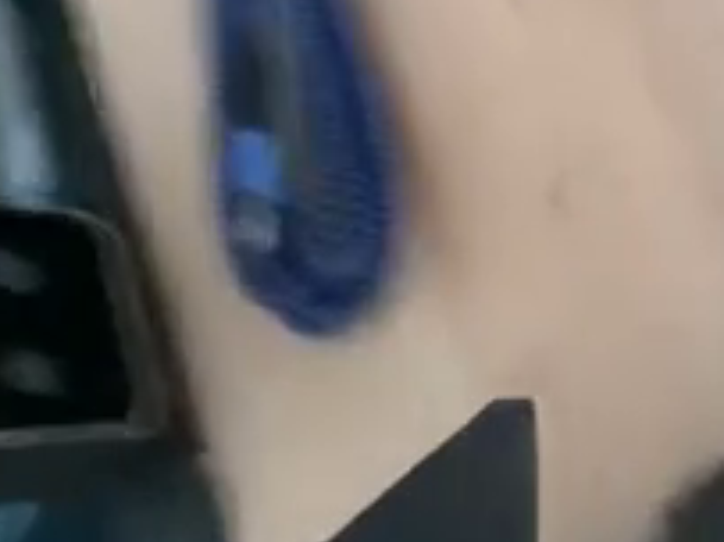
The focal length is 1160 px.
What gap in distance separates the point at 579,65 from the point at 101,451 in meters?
0.099

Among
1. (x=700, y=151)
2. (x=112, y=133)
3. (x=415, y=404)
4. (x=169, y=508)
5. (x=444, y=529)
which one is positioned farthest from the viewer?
(x=112, y=133)

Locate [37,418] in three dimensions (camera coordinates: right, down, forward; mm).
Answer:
(-49, 23, 191)

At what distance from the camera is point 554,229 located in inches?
6.85

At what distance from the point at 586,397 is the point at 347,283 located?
43mm

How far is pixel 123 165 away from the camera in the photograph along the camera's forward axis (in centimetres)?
23.5

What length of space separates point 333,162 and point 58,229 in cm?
5.3

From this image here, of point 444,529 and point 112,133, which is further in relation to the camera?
point 112,133

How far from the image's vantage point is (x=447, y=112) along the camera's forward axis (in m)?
0.188

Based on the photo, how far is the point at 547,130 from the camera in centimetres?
17.6

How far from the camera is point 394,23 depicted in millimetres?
196

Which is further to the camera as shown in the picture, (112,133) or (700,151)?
(112,133)

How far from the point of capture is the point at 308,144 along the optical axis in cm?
18.9

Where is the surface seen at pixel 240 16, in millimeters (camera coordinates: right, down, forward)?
(-19, -42, 198)

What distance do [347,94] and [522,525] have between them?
0.118 meters

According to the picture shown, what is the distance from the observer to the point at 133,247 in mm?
225

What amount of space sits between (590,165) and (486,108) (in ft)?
0.070

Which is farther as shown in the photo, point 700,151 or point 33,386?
point 33,386

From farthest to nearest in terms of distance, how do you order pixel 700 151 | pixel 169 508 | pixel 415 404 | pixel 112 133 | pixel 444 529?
pixel 112 133
pixel 169 508
pixel 415 404
pixel 700 151
pixel 444 529

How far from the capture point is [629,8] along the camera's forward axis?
0.553 ft

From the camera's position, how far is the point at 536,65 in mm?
178

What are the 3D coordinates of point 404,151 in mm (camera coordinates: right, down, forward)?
(8, -20, 192)

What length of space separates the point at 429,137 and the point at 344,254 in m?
0.024
